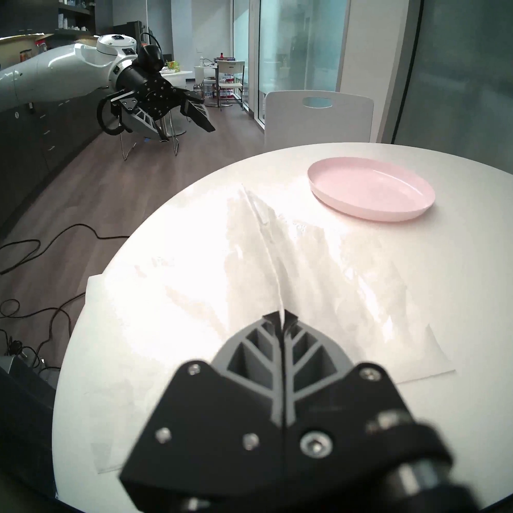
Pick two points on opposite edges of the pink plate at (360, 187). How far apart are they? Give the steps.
Real span: about 18.0 cm
Edge pixels: (308, 176), (433, 203)
Span in pixels = sqrt((433 - 308)^2 + (203 - 176)^2) = 128 px
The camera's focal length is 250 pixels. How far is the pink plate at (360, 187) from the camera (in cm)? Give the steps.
Distance from the camera = focal length * real span / span in pixels = 250 * 18.0 / 128 = 35.2 cm
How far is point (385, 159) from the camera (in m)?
0.495
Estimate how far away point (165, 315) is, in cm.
18.8
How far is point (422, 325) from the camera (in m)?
0.189
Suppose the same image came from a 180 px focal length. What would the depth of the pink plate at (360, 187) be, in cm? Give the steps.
Distance from the camera = focal length * real span / span in pixels = 180 * 18.0 / 128 = 25.3 cm
